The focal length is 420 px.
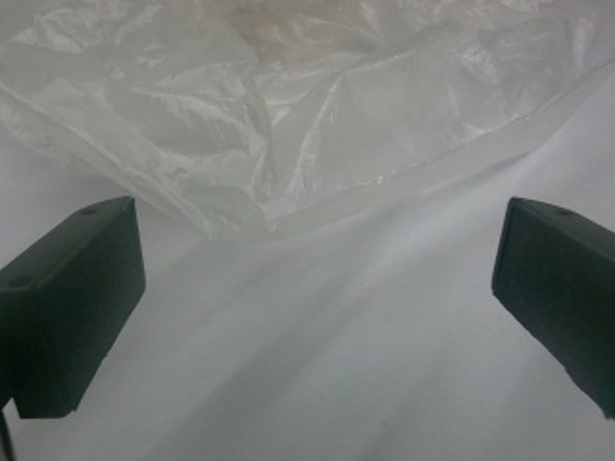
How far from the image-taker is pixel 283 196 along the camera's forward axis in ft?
0.57

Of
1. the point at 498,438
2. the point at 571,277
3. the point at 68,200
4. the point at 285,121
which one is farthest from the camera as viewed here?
the point at 285,121

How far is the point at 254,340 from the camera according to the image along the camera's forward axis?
0.13 meters

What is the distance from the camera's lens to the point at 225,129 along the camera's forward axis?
0.19 metres

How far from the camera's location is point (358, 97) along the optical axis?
0.725 feet

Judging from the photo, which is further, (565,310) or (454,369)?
(454,369)

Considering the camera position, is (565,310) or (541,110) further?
(541,110)

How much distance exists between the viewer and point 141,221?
0.16m

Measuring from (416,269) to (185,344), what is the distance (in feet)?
0.27

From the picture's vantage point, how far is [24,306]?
6.0cm

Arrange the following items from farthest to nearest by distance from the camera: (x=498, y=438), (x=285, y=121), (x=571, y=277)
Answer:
(x=285, y=121) > (x=498, y=438) > (x=571, y=277)

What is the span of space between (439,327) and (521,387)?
28mm

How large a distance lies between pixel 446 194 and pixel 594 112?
11.7 cm

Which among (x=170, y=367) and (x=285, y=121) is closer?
(x=170, y=367)

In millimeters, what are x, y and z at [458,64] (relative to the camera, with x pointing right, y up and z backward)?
(87, 97, -245)

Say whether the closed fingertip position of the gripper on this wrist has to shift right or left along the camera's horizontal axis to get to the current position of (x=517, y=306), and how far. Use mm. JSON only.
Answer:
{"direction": "right", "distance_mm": 40}

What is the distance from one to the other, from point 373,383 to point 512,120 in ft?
0.54

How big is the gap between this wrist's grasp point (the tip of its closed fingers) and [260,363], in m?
0.04

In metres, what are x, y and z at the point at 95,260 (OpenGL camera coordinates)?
(-0.040, -0.006, -0.077)

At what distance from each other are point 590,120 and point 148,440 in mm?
251

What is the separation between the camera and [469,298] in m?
0.14

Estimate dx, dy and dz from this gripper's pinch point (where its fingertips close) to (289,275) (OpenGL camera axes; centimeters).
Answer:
(-1.2, -1.4, -3.6)

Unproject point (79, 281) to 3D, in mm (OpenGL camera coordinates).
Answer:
(-40, -9, -71)

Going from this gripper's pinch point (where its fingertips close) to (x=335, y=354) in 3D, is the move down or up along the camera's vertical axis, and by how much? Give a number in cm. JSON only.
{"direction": "down", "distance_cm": 3.6}

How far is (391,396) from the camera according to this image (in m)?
0.12

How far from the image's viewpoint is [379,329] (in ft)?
0.44

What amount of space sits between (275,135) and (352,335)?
10.8 cm
